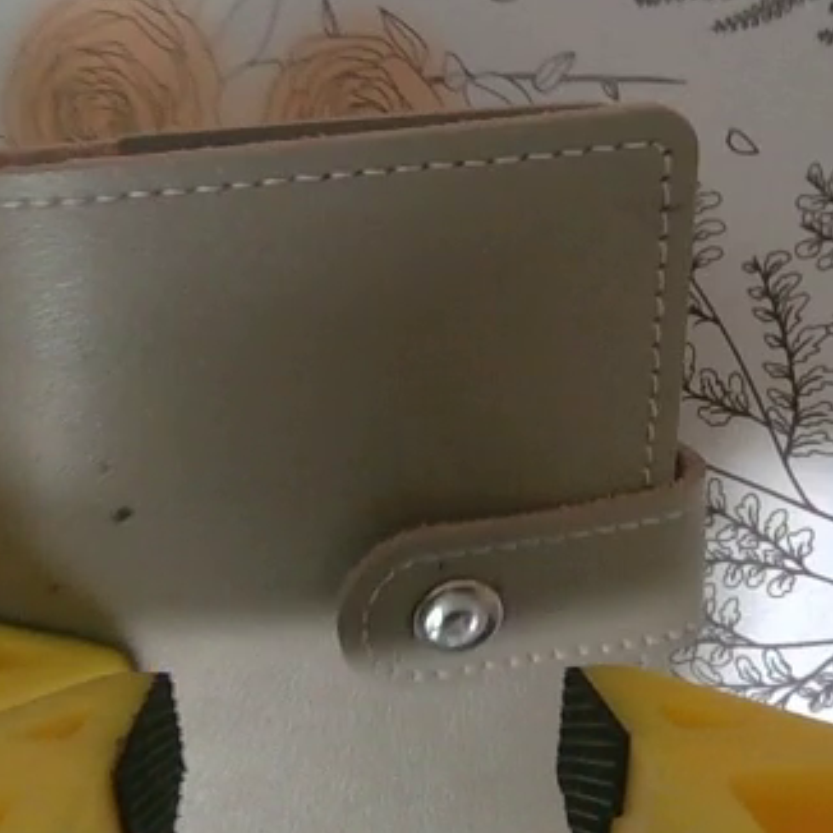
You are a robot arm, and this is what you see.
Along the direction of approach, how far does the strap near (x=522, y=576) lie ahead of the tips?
Around 1.7 centimeters.

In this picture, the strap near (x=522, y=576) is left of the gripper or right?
Right.

